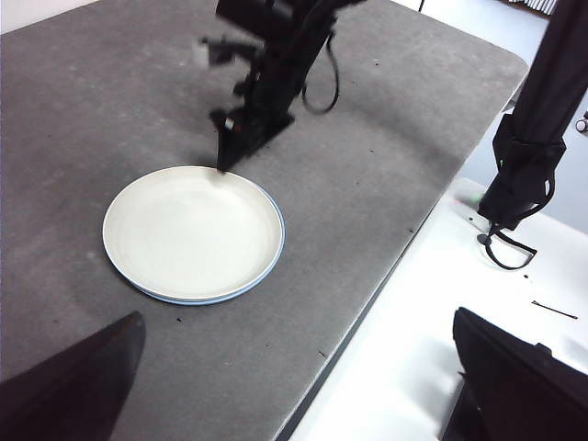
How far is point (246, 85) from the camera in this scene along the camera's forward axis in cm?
51.9

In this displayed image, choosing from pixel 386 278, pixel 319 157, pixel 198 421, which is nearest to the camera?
pixel 198 421

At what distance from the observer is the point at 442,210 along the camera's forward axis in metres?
0.600

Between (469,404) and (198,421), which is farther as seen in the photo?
(469,404)

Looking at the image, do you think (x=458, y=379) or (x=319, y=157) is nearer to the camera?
(x=458, y=379)

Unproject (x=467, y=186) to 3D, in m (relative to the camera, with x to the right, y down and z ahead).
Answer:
(0.253, -0.052, 0.636)

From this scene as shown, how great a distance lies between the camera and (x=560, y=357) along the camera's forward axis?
0.476m

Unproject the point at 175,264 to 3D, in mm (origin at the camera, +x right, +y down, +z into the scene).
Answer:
(-148, 51, 494)

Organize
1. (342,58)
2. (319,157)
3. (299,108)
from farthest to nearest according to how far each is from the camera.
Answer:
1. (342,58)
2. (299,108)
3. (319,157)

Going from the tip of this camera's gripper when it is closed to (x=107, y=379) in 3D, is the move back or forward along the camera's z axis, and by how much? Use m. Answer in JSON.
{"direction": "back", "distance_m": 0.022}

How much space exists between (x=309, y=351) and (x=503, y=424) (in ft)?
1.207

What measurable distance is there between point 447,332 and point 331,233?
184 mm

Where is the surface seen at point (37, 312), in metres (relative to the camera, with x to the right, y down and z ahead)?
(-0.276, 0.096, 0.438)

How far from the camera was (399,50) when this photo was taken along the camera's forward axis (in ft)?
2.881

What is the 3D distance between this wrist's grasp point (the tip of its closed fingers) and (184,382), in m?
0.339

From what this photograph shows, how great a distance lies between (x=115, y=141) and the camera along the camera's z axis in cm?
61.0

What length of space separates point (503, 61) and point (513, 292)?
1.968ft

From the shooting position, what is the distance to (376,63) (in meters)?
0.833

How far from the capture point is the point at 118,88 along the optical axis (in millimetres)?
686

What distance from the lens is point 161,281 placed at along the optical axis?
47.7 cm

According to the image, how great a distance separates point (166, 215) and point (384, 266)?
28.6cm

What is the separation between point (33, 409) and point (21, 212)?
52.7cm

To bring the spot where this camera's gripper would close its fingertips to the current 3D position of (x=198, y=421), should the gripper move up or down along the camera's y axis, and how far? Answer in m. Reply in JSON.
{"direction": "down", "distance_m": 0.159}

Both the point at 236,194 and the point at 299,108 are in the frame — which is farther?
the point at 299,108

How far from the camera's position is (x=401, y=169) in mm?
649

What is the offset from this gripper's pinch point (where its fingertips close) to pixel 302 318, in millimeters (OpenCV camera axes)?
(1, 81, 349)

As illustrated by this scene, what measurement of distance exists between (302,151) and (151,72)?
311mm
